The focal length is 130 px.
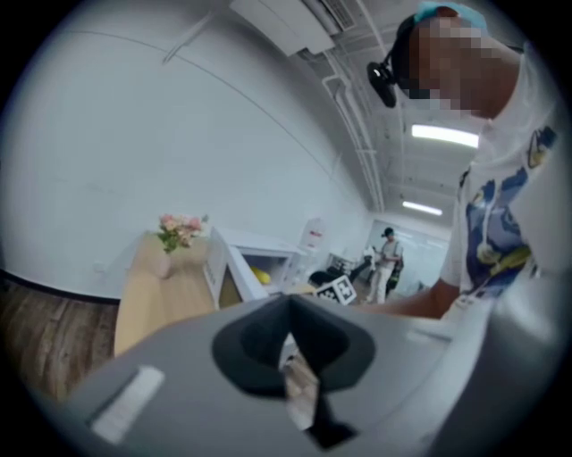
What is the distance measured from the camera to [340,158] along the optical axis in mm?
2480

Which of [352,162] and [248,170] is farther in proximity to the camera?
[352,162]

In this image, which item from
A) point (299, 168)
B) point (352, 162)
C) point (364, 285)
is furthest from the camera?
point (364, 285)

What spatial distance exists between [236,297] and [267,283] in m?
0.41

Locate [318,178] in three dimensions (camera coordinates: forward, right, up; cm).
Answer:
(210.5, 52.0, 81.5)

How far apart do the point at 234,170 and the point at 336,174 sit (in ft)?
6.78

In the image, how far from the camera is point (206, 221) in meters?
0.51

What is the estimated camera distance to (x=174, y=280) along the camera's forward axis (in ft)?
1.48

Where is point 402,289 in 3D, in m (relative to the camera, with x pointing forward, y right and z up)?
(3.552, 3.980, -2.116)

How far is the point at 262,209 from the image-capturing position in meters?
1.49

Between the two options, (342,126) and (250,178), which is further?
(342,126)

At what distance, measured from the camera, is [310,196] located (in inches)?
81.67

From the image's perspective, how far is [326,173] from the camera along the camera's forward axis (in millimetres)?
2228

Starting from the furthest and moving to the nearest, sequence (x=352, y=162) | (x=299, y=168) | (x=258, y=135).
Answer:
(x=352, y=162)
(x=299, y=168)
(x=258, y=135)

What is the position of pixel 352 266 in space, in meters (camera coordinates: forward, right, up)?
(3.054, 1.612, -0.938)

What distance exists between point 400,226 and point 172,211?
20.188 ft

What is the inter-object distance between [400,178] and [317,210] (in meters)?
3.57

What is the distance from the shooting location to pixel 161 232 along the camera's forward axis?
37.7 centimetres

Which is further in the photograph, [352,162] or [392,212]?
[392,212]

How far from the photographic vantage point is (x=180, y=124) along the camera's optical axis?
2.249 ft

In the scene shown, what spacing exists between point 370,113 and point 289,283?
2890mm

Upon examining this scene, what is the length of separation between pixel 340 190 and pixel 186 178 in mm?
2788

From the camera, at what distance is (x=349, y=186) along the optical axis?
3.04 metres
